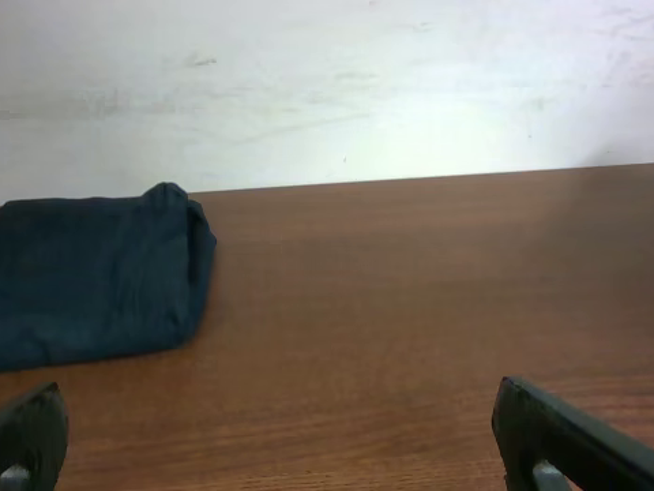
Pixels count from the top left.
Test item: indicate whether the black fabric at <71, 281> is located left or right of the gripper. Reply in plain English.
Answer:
I'd say left.
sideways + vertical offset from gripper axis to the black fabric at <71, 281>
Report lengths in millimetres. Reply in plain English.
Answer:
Go 179 mm to the left and 119 mm down.
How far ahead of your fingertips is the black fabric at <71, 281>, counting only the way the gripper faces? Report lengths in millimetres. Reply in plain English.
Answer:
251 mm from the fingertips.
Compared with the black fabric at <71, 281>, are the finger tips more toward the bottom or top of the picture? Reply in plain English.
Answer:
The finger tips are closer to the bottom edge than the black fabric at <71, 281>.
